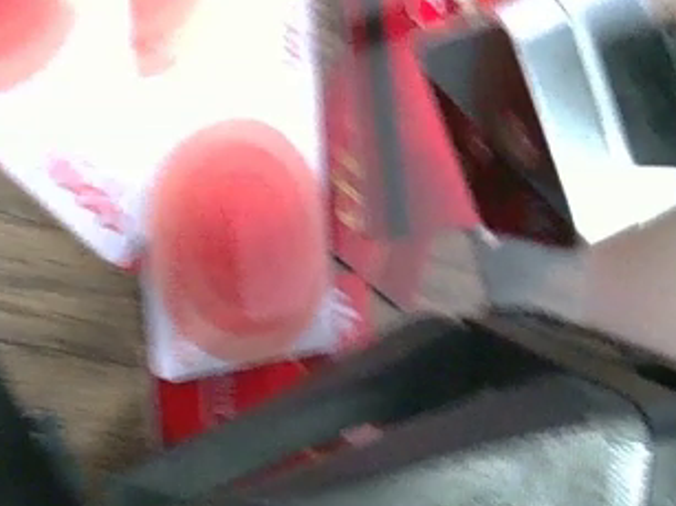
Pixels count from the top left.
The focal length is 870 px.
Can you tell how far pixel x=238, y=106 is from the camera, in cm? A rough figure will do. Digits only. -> 19
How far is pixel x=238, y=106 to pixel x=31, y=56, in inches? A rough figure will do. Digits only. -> 2
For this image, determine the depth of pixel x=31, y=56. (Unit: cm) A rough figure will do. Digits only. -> 15
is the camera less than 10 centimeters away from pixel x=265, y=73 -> No.
